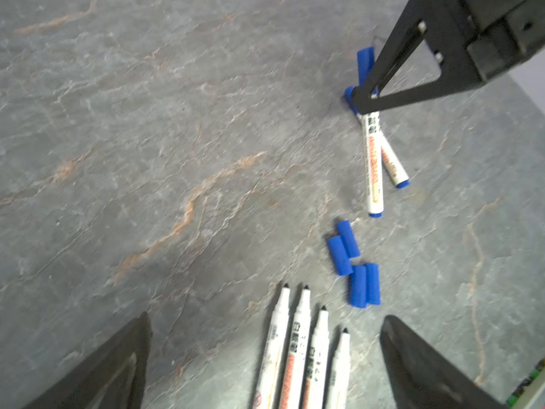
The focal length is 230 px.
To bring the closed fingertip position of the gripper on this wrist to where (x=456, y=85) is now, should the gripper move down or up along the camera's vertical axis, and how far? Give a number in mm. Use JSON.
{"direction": "up", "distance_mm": 116}

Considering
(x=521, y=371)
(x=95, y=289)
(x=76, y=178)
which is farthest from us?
(x=521, y=371)

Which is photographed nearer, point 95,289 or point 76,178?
point 95,289

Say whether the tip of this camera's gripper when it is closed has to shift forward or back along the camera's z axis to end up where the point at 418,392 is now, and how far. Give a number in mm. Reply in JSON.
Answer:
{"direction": "back", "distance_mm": 23}

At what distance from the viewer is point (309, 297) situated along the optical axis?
0.204m

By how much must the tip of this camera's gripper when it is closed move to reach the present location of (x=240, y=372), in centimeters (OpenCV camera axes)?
(-1.9, 7.3, 8.5)

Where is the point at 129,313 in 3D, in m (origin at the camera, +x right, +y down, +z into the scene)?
(-0.110, 0.078, 0.172)

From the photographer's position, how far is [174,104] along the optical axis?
243 millimetres

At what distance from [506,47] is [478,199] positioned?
24.9 cm

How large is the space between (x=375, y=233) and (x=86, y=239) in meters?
0.272

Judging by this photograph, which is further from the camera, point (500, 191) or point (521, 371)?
point (500, 191)

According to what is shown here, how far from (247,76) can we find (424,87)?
0.646ft

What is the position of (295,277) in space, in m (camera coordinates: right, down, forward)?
(0.021, 0.063, 0.215)

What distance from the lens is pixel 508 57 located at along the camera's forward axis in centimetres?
11.9

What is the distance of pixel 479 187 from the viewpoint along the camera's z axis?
1.035ft

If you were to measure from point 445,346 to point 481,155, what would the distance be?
0.255m

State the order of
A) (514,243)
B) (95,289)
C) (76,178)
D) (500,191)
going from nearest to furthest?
1. (95,289)
2. (76,178)
3. (514,243)
4. (500,191)

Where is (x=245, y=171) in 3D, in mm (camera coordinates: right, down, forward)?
(-29, -32, 237)

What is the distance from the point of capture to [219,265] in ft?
0.660

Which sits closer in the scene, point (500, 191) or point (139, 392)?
point (139, 392)

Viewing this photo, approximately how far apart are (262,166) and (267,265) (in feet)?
0.316

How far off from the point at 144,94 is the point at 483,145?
1.490 feet

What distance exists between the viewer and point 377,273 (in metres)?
0.224

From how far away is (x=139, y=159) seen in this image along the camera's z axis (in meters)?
0.213

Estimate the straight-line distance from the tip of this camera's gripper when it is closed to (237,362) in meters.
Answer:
0.112

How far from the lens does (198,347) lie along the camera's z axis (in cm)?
17.7

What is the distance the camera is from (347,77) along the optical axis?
1.068ft
